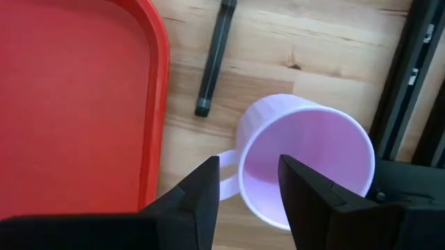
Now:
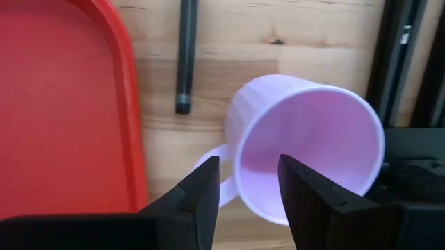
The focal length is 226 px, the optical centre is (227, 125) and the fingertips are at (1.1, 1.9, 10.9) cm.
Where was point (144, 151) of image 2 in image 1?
[161, 145]
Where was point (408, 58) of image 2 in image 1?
[413, 98]
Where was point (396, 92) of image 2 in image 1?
[399, 128]
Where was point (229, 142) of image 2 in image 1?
[237, 148]
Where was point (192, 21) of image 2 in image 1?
[223, 37]
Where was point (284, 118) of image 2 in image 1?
[289, 131]
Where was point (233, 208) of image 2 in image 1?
[237, 213]
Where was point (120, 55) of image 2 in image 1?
[158, 57]
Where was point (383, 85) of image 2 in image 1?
[387, 121]
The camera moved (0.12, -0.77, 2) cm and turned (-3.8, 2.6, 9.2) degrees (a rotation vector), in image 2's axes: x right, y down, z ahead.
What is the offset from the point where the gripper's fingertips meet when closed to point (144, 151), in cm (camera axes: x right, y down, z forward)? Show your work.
Match in image 1: (161, 145)
Lens distortion: small
Corrected for the turn = (161, 145) rotated by (3.8, -2.6, -9.2) degrees = (153, 141)
Disparity in y = 141 − 151 = -10 px
Pixels from centre = 141 − 125 = 16 px
Depth = (focal length × move down − pixels from centre × move ahead) ÷ disparity = (226 × (-0.77) − 16 × 2) ÷ (-10) = (-174.02 − 32) ÷ (-10) = -206.02 ÷ (-10) = 20.6 cm
Right of the camera = (x − centre x) × depth ÷ focal length = (144 − 227) × 20.6 ÷ 226 = -7.6 cm
Down from the camera = (y − centre y) × depth ÷ focal length = (151 − 125) × 20.6 ÷ 226 = 2.4 cm
From the fingertips = (right, down, depth) − fingertips = (-7.6, 2.4, 20.6) − (1.1, 1.9, 10.9) = (-8.7, 0.5, 9.7) cm
Would the fingertips close on that exact spot? no
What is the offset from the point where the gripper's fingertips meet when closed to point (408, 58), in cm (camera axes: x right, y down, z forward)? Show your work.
Match in image 1: (413, 98)
Lens distortion: small
Corrected for the turn = (413, 98) rotated by (3.8, -2.6, -9.2) degrees = (391, 56)
Disparity in x = 391 − 408 = -17 px
Pixels from centre = 391 − 227 = 164 px
Depth = (focal length × move right − pixels from centre × move ahead) ÷ disparity = (226 × 0.12 − 164 × 2) ÷ (-17) = (27.12 − 328) ÷ (-17) = -300.88 ÷ (-17) = 17.7 cm
Right of the camera ≈ 14.4 cm
Down from the camera ≈ -5.3 cm
From the fingertips = (right, down, depth) − fingertips = (14.4, -5.3, 17.7) − (1.1, 1.9, 10.9) = (13.3, -7.2, 6.8) cm
Would the fingertips close on that exact spot? no
